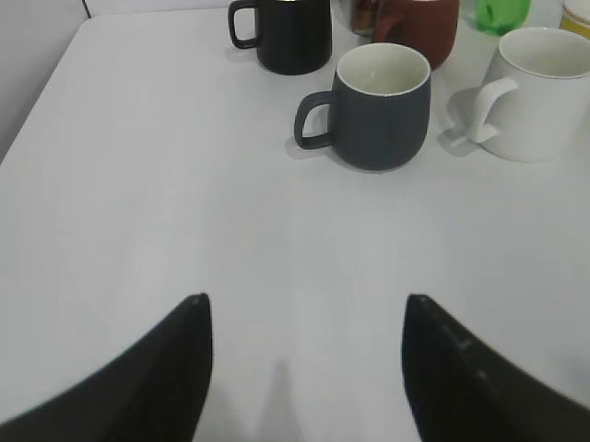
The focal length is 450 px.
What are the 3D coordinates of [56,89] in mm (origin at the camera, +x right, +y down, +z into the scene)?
(-271, -132, 521)

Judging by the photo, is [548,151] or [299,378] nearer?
[299,378]

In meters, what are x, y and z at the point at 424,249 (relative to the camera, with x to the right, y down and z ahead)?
(0.099, 0.033, 0.348)

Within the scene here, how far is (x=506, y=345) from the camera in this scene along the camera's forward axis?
294 millimetres

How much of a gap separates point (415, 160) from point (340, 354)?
20.0 centimetres

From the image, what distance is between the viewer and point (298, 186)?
1.312 ft

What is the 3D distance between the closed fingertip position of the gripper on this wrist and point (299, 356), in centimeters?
18.7

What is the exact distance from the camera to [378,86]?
413mm

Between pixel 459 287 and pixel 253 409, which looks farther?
pixel 459 287

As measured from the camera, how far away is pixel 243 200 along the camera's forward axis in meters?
0.392

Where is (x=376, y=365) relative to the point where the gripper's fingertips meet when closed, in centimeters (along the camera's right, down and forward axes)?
(4.9, 6.6, 17.0)

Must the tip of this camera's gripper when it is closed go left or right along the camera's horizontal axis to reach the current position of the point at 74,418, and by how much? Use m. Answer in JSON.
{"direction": "left", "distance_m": 0.035}

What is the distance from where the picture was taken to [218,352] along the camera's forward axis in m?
0.300

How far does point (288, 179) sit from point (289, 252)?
82 millimetres

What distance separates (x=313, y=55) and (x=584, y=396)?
40.1 centimetres

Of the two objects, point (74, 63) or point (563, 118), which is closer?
point (563, 118)

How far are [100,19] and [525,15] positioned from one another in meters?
0.551

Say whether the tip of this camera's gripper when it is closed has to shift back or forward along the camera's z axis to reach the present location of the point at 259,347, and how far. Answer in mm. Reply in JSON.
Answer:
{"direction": "forward", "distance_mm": 182}

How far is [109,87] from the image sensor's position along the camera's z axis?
52.0cm

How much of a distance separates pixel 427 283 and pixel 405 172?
0.379 ft

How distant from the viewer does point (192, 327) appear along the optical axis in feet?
0.331

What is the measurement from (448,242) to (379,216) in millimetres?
57

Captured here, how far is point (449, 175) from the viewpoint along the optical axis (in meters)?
0.401

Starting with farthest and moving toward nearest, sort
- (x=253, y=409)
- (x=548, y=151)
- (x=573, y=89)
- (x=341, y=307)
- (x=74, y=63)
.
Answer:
(x=74, y=63)
(x=548, y=151)
(x=573, y=89)
(x=341, y=307)
(x=253, y=409)

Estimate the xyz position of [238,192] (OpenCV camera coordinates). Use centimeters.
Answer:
(-5.0, -1.1, 39.8)

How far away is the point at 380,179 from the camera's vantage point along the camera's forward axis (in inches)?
15.80

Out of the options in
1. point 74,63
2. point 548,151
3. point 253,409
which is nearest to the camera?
point 253,409
